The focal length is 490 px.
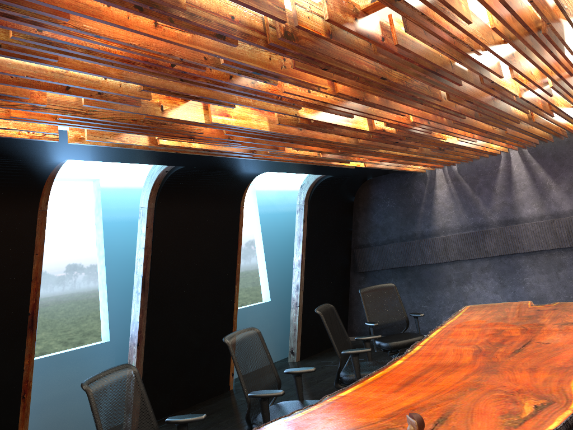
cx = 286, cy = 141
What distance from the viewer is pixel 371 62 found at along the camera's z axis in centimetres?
343

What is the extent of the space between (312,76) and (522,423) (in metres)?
2.31

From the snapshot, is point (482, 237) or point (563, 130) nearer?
point (563, 130)

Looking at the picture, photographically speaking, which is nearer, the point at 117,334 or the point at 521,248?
the point at 117,334

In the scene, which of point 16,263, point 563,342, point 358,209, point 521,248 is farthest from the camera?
point 358,209

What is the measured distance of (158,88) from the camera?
3.07 meters

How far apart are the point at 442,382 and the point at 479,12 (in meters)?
2.95

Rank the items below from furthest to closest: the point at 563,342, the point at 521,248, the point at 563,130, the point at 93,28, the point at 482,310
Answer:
the point at 521,248
the point at 563,130
the point at 482,310
the point at 563,342
the point at 93,28

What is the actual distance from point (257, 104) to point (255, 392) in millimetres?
2206

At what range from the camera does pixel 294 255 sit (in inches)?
347

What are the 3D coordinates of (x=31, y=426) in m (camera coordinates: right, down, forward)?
(-2.94, 3.28, 5.65)

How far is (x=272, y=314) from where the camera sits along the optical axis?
9123 mm

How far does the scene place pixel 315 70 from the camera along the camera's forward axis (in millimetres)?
3234

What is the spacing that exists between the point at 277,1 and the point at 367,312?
5.22m

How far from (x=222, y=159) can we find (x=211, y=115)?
6.58ft

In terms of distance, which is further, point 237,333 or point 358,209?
point 358,209

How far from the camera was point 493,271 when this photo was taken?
27.0 ft

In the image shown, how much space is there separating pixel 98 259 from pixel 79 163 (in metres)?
1.39

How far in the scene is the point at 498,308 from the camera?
586cm

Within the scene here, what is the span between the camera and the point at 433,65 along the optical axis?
3423 millimetres

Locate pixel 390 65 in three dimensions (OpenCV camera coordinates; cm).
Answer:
(70, -52, 333)

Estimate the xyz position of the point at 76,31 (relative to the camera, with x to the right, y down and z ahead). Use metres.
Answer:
(-0.96, -0.51, 2.25)

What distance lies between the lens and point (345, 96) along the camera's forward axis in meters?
3.87
